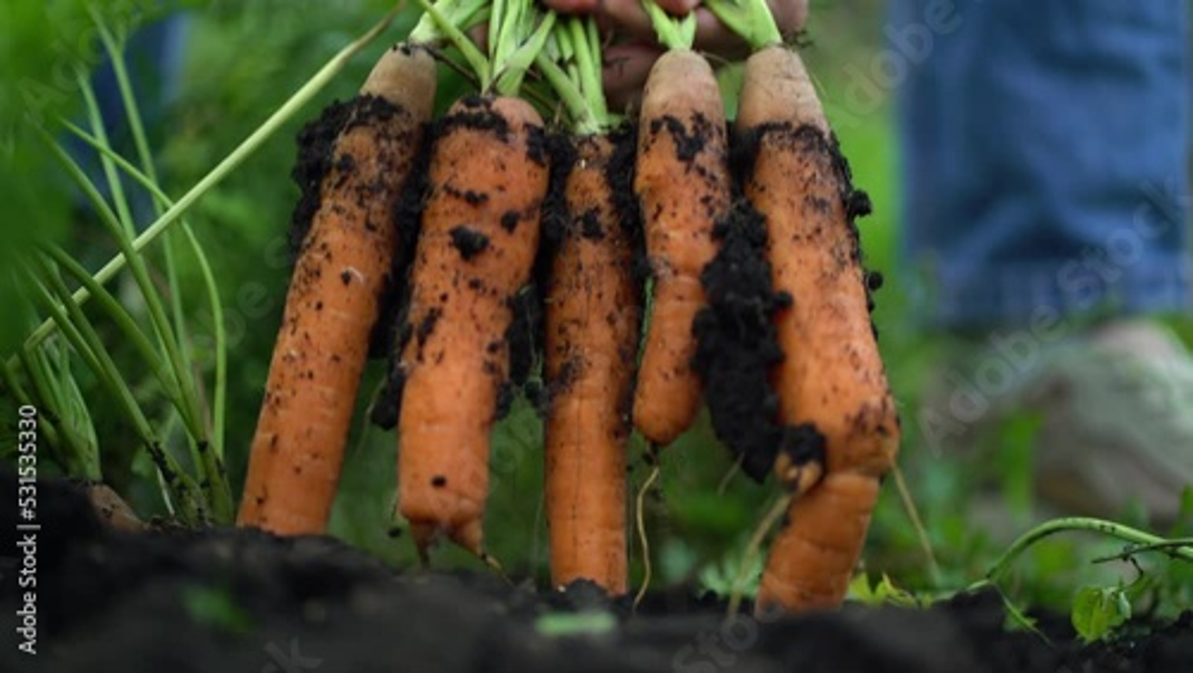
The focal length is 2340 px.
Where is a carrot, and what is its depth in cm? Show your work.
Location: (814, 332)
Edge pixels: (790, 51), (838, 600)
Size in the image = √((838 - 790)² + (600 - 51)²) = 551 px
Actual size ≈ 17.0 cm
Distance = focal length × actual size / size in the image = 2340 × 17.0 / 551 = 72.2 cm
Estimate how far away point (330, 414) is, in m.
0.77
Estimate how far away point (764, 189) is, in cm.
76.1
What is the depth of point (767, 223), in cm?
75.3
